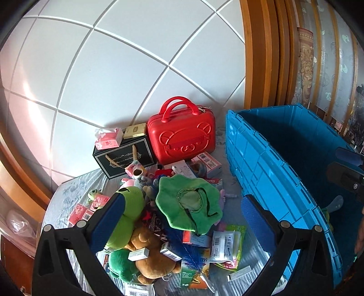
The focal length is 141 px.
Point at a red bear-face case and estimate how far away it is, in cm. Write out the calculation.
Pixel: (182, 134)
Edges: (149, 137), (214, 118)
Apparent size = √((214 - 149)² + (137 - 118)²) = 68 px
Physical size ≈ 28.7 cm
Distance from the camera = focal length · physical size / apparent size = 141 · 28.7 / 68 = 59.5 cm
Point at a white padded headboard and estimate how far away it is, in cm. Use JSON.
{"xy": [114, 69], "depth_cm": 46.5}
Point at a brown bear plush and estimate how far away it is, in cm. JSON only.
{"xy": [150, 254], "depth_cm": 30.2}
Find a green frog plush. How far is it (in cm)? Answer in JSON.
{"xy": [127, 216], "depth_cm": 33.3}
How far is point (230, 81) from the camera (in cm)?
69.5
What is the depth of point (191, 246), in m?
0.318
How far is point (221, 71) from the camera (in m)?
0.642
